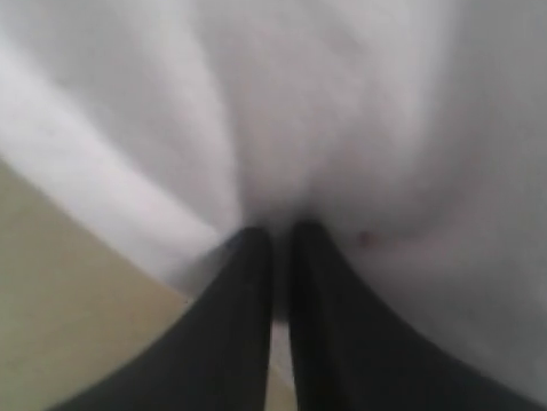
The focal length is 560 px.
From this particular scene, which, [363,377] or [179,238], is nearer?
[363,377]

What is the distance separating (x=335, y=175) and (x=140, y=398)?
0.074m

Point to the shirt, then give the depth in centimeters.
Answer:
(131, 165), 13.1 centimeters

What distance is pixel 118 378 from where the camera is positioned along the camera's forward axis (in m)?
0.073

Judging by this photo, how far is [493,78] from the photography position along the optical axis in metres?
0.115

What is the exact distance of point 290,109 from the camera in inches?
4.81

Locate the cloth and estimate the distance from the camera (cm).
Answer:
(371, 91), 11.8 cm

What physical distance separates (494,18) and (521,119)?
0.022 metres

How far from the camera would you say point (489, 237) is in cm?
12.9

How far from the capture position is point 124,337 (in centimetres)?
14.8

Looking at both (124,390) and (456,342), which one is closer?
(124,390)

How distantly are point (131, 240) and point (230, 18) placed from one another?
5.8 cm

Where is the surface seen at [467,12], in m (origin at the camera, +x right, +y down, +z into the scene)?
(0.039, -0.039, 0.110)

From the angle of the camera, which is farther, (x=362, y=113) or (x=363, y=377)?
(x=362, y=113)

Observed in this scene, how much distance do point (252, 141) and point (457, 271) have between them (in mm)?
57

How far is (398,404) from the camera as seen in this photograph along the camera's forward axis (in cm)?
6.6

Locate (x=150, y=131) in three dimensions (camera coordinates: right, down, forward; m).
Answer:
(-0.028, -0.017, 0.127)

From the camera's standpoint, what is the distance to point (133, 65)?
120 millimetres

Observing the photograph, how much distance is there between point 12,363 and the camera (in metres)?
0.156
